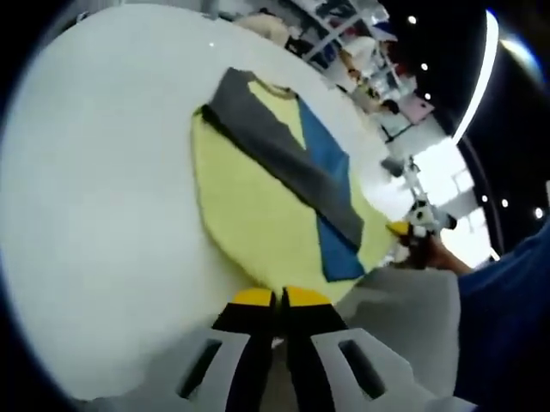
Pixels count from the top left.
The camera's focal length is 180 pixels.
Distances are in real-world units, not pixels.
The distance of the spot at pixel column 196, row 190 from the spot at pixel column 196, row 294 is about 9.3 cm.
The distance of the spot at pixel column 213, row 72 from the spot at pixel column 147, row 257 is about 32.0 cm.
The distance of the spot at pixel column 143, row 233 from the spot at pixel column 242, row 231 is about 8.9 cm.
Of the spot at pixel column 196, row 190 and the spot at pixel column 213, row 72, the camera is farther from the spot at pixel column 213, row 72.
From the camera's viewpoint, the farther of the spot at pixel column 242, row 231 and the spot at pixel column 196, row 294 is the spot at pixel column 242, row 231.
